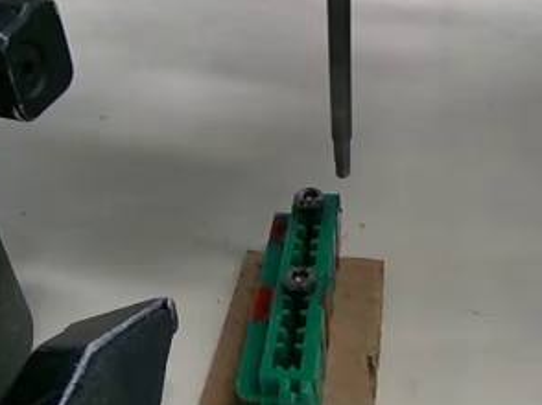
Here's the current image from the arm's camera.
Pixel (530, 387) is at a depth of 0.116 metres.
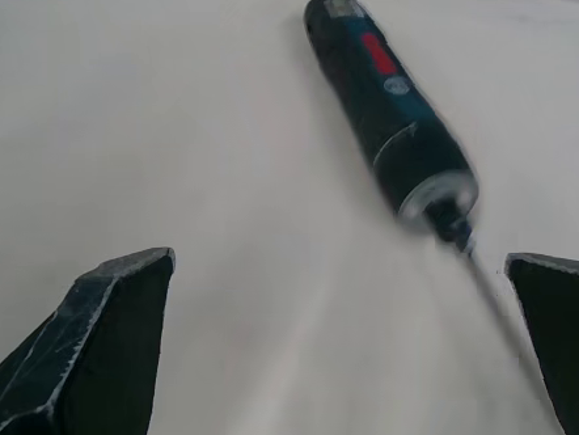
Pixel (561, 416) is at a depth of 0.085 metres.
